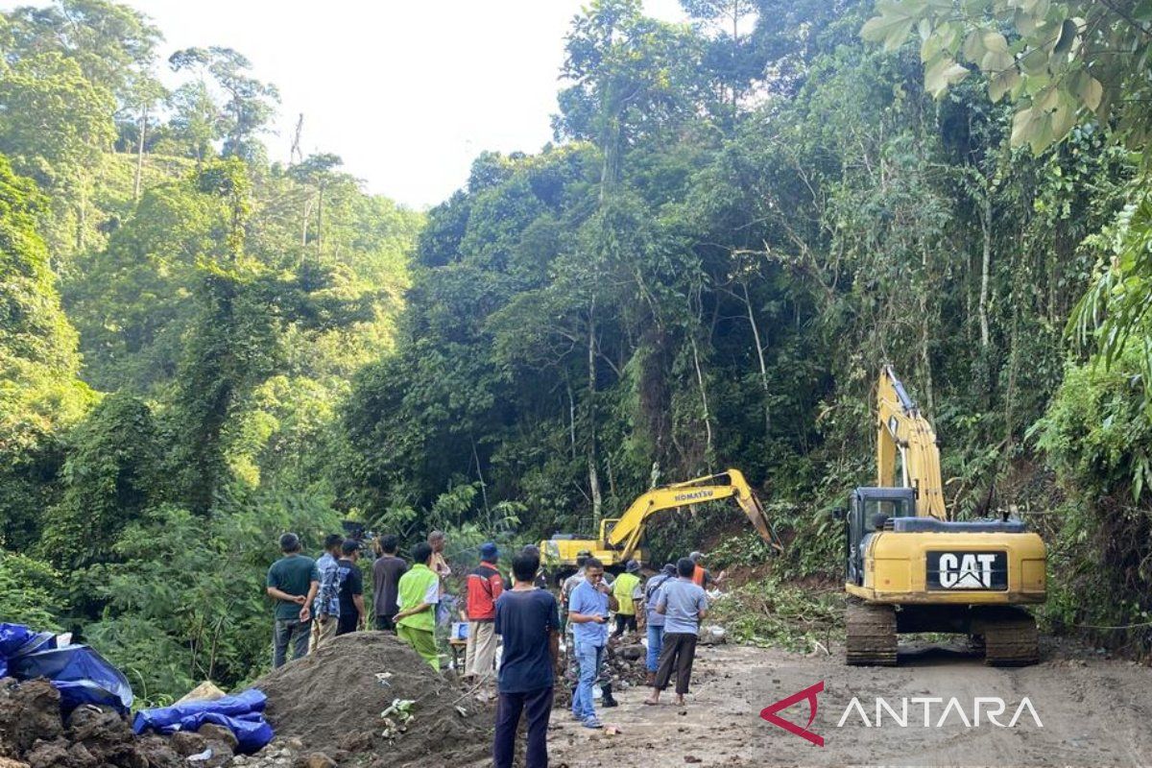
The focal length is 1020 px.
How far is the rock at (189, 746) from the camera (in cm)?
690.2
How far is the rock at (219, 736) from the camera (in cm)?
717.6
